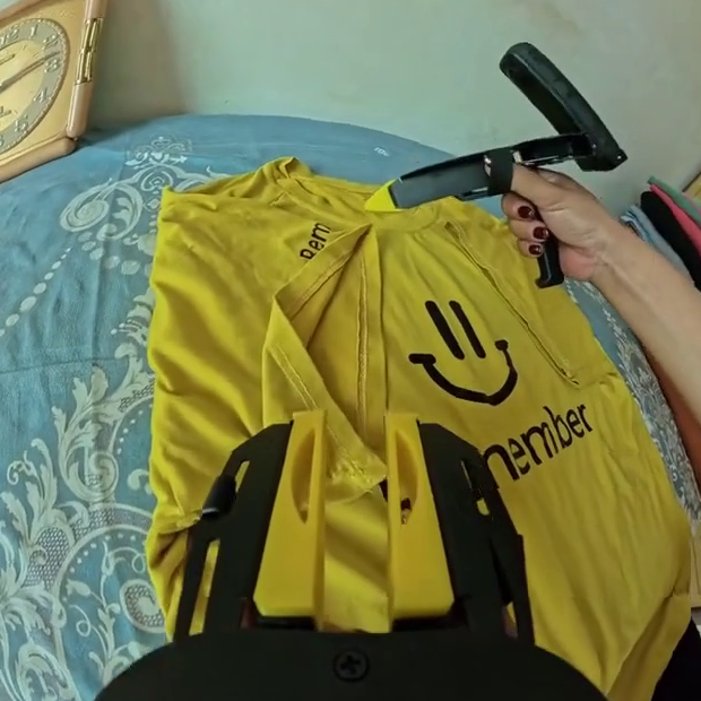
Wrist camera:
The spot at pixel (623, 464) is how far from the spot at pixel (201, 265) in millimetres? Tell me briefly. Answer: It's about 728 millimeters.
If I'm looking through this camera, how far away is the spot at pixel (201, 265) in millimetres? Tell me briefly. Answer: Roughly 368 millimeters from the viewpoint.
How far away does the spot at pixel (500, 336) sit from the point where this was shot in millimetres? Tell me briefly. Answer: Approximately 472 millimeters.
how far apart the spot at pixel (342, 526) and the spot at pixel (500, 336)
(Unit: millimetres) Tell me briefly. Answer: About 374 millimeters, straight-line.
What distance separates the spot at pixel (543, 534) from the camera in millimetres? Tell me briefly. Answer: It's about 297 millimeters away.
